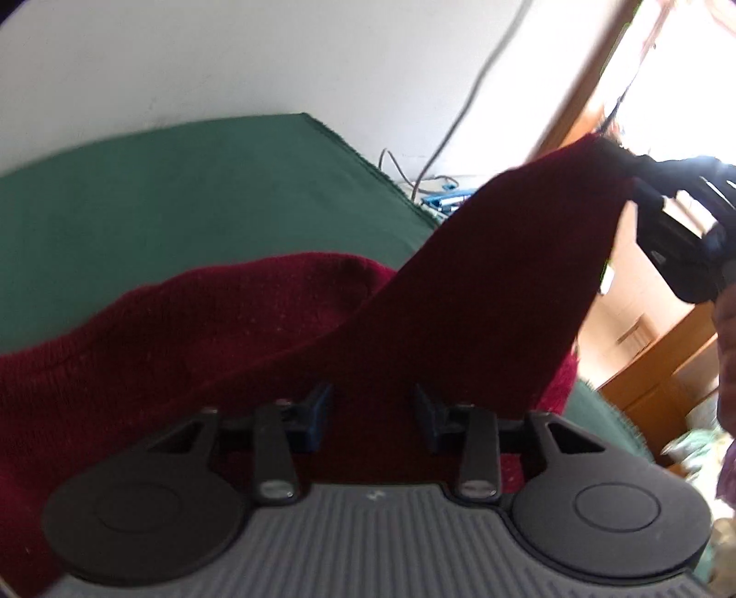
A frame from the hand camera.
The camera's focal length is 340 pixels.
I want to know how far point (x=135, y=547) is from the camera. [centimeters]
3.9 cm
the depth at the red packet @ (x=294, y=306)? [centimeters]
no red packet in view
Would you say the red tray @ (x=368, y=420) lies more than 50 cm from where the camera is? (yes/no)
not in view
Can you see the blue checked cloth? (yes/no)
no
